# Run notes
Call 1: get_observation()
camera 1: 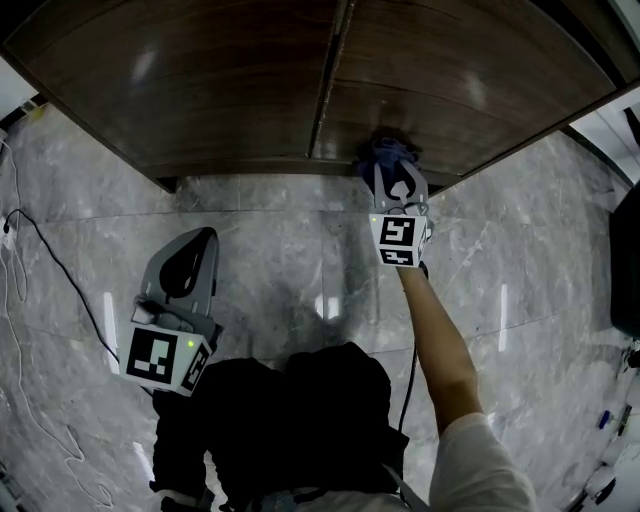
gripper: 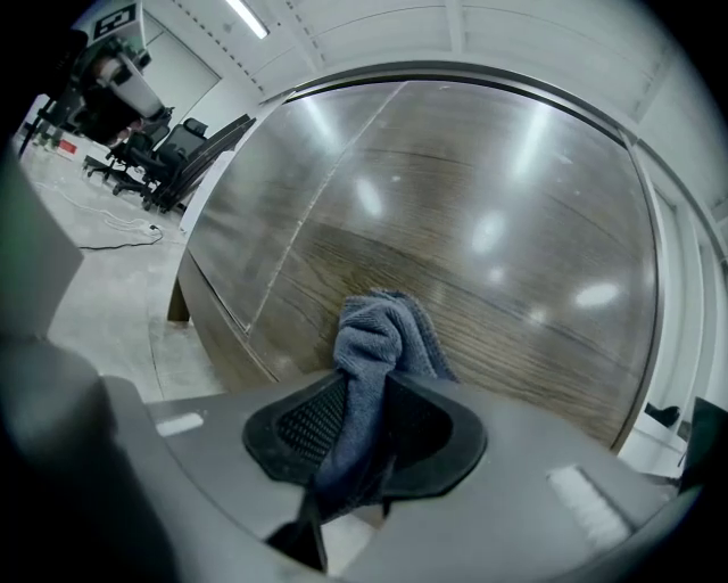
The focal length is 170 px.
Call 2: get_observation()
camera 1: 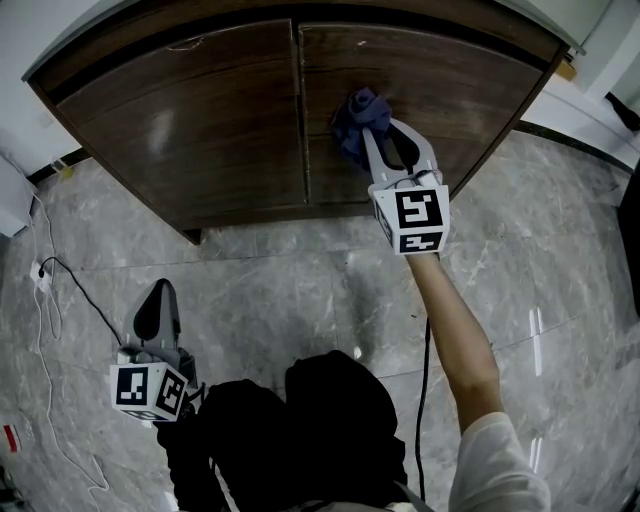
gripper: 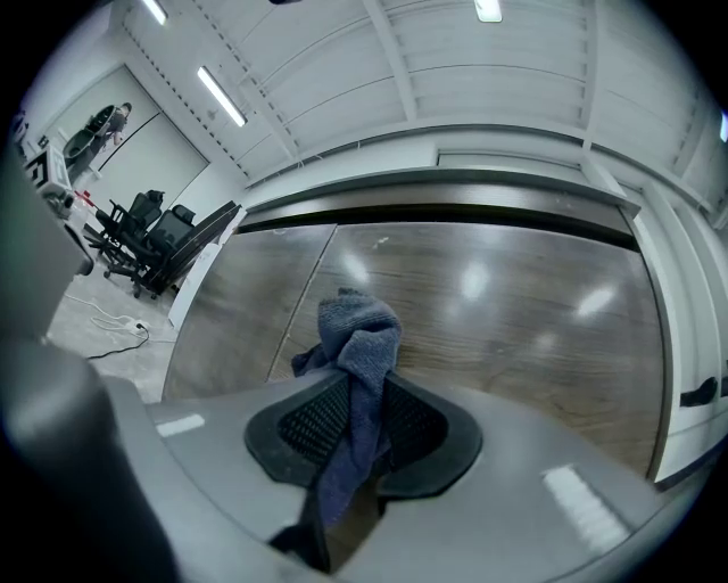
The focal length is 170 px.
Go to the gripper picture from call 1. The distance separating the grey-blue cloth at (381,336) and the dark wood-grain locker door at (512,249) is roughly 107 mm.
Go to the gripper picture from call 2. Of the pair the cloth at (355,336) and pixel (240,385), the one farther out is pixel (240,385).
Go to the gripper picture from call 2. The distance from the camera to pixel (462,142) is 1243 mm.
